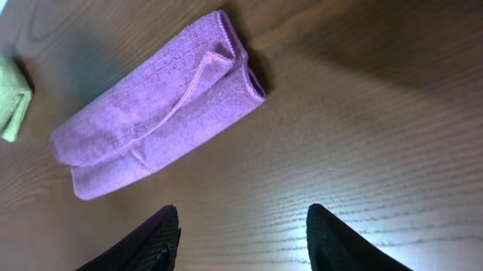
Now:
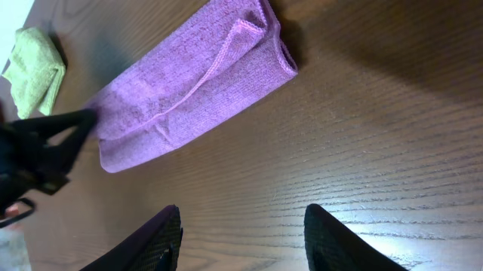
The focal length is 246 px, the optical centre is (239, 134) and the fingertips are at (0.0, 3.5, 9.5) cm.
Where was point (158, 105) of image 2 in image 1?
[134, 130]
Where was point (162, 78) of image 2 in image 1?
[136, 104]
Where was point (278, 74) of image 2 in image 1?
[248, 102]
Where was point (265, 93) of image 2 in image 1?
[237, 118]
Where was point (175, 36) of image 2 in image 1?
[148, 65]
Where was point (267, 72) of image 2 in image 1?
[238, 100]
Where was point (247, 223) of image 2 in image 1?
[227, 242]
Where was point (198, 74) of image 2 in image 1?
[172, 100]
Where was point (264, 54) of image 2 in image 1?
[234, 83]
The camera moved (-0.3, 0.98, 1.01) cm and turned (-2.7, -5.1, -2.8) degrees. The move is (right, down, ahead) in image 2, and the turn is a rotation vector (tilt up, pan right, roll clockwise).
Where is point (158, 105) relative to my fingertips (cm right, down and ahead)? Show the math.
In image 1: (134, 130)
Lens distortion: small
Corrected for the turn = (134, 130) rotated by (2.7, 5.1, 2.8) degrees = (159, 114)
Parallax in y = 114 - 105 = 9 px, too small to triangulate
Depth by eye ≈ 27.0 cm
Right of the camera = (x - centre x) · depth / focal length = (158 - 239) · 27.0 / 246 = -8.9 cm
Down from the camera = (y - centre y) · depth / focal length = (105 - 134) · 27.0 / 246 = -3.2 cm
Offset = (right, down, depth) - fingertips = (-8.9, -3.2, 27.0) - (0.0, 3.5, 9.5) = (-8.9, -6.7, 17.5) cm
Would closing now pinch that exact spot? no
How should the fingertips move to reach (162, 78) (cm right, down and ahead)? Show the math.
In image 1: (136, 104)
Lens distortion: small
Corrected for the turn = (136, 104) rotated by (2.7, 5.1, 2.8) degrees = (162, 89)
Parallax in y = 89 - 78 = 11 px
Pixels from centre = 89 - 134 = -45 px
Depth = (focal length · move down - pixels from centre · move ahead) / parallax = (246 · 0.98 - (-45) · 1.01) / 11 = (241.08 - (-45.45)) / 11 = 286.53 / 11 = 26.0 cm
Right of the camera = (x - centre x) · depth / focal length = (162 - 239) · 26.0 / 246 = -8.1 cm
Down from the camera = (y - centre y) · depth / focal length = (78 - 134) · 26.0 / 246 = -5.9 cm
Offset = (right, down, depth) - fingertips = (-8.1, -5.9, 26.0) - (0.0, 3.5, 9.5) = (-8.1, -9.4, 16.5) cm
Would closing now pinch that exact spot? no
